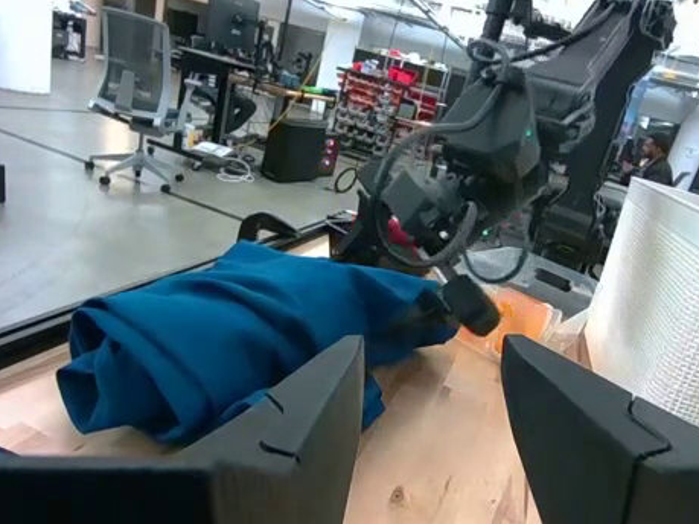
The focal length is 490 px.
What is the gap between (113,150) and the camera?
424.4cm

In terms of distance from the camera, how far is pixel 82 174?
3631 mm

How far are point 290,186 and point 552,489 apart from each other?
4718 mm

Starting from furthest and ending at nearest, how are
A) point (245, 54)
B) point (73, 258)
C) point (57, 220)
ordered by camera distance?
point (245, 54), point (57, 220), point (73, 258)

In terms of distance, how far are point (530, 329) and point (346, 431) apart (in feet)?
1.520

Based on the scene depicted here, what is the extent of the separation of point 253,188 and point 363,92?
5.423 feet

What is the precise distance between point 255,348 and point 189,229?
295.1 centimetres

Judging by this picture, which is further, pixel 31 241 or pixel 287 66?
pixel 287 66

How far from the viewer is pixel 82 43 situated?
6210mm

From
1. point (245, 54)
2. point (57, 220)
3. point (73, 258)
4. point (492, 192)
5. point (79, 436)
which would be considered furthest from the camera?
point (245, 54)

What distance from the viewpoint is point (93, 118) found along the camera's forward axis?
523.1 cm

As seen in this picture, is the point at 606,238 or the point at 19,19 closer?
the point at 606,238

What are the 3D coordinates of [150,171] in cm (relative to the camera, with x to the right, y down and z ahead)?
(-148.7, -68.1, 383.9)

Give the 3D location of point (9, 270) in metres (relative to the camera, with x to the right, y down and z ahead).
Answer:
(-1.428, 0.035, 2.199)

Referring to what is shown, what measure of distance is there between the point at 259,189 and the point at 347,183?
1188 millimetres

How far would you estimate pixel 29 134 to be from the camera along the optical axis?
412.6 centimetres

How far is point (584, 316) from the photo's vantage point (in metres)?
0.606

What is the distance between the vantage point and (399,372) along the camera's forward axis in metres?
0.457

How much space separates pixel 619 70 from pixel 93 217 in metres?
3.001

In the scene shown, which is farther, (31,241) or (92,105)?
(92,105)

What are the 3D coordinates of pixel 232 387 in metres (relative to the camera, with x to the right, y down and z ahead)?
(-0.073, 0.079, 0.315)

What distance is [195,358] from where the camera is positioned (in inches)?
12.04

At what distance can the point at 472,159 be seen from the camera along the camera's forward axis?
0.363 m
